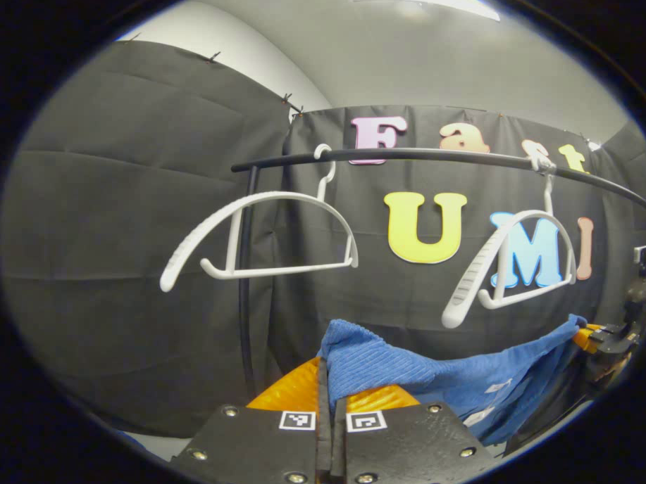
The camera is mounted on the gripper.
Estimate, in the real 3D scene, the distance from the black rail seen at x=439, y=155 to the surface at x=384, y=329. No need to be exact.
739 millimetres
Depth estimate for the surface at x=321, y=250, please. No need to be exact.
962 millimetres
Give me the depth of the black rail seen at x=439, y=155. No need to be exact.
241 millimetres
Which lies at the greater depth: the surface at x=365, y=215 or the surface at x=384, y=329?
The surface at x=365, y=215
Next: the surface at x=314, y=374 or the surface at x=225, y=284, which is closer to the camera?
The surface at x=314, y=374
